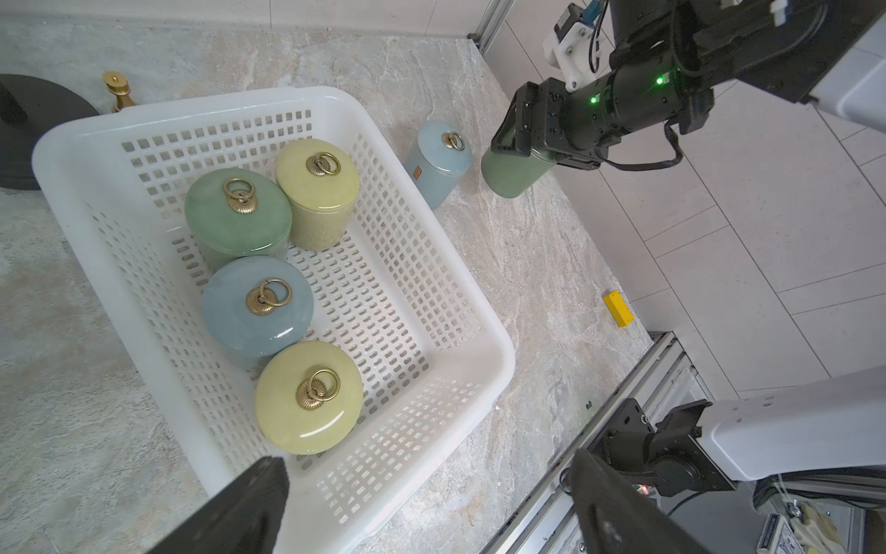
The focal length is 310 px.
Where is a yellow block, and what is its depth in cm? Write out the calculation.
Position in the image: (619, 309)
Endpoints: (608, 290), (627, 324)
Span in pixels = sqrt((627 - 608)**2 + (324 - 290)**2) = 39 px
True span ~ 6.7 cm
Distance = focal length * true span / span in pixels = 310 * 6.7 / 39 = 53.3 cm
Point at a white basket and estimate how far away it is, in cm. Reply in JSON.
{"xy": [499, 356], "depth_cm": 31.5}
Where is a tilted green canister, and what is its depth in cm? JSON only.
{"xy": [510, 174], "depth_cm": 43.3}
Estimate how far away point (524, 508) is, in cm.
38.2
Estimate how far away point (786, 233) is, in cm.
45.3
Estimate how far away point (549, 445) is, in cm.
42.5
